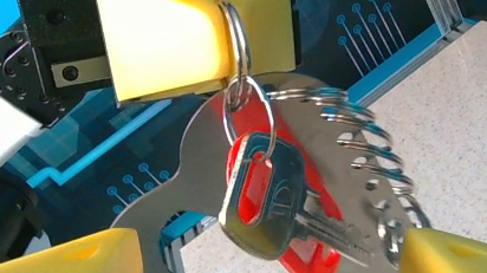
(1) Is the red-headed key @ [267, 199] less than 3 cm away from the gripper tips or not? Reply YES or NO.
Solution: YES.
